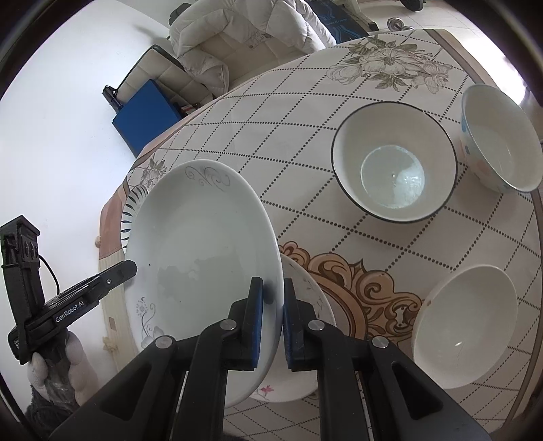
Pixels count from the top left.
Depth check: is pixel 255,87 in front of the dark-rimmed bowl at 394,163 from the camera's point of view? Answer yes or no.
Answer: no
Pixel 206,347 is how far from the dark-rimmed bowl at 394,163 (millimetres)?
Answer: 234 millimetres
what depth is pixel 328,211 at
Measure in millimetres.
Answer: 226 millimetres
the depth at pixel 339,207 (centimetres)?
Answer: 22.0 centimetres
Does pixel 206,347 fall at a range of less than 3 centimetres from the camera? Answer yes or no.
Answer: no
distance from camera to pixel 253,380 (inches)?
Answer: 4.2 inches
